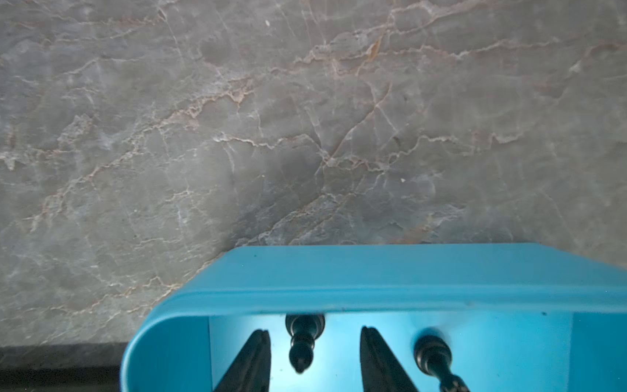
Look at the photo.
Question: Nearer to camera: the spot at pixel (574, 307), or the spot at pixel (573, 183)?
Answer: The spot at pixel (574, 307).

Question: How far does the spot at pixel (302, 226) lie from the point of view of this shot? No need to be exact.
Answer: 0.13 meters.

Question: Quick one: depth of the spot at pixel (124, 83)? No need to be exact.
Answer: 0.12 meters.

